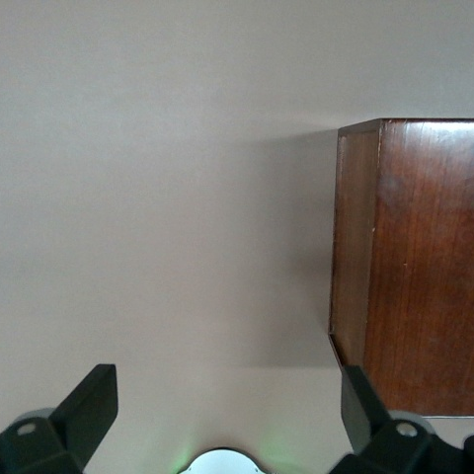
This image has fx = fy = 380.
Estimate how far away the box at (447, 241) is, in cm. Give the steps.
Physical size ≈ 33.7 cm
Opposite edges: (447, 414), (448, 120)
Size in pixels = √((448 − 447)² + (414 − 120)²) = 294 px
Distance from the camera = focal length × physical size ÷ size in pixels = 380 × 33.7 ÷ 294 = 43.6 cm
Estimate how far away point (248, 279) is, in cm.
64.1
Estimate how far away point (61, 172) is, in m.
0.605
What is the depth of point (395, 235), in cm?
40.5
